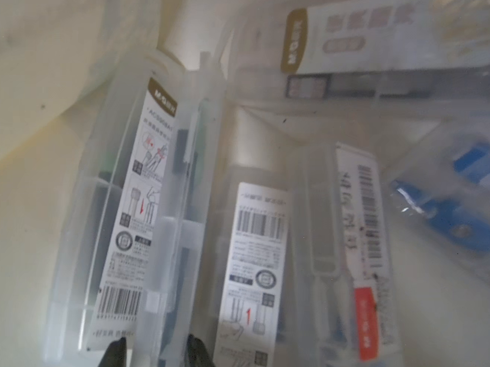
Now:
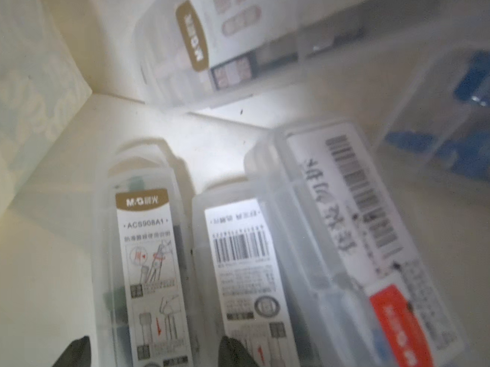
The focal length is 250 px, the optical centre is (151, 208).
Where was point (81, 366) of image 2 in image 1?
on the gripper
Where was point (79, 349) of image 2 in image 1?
on the gripper
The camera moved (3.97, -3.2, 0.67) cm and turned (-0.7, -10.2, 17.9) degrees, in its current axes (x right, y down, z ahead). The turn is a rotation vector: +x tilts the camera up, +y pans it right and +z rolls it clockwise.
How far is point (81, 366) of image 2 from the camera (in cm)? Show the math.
Same point in image 1: it moves with the camera, so can't triangulate
Depth by eye ≈ 8.4 cm
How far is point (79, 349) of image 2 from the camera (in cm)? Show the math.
Same point in image 1: it moves with the camera, so can't triangulate
Depth by eye ≈ 8.6 cm
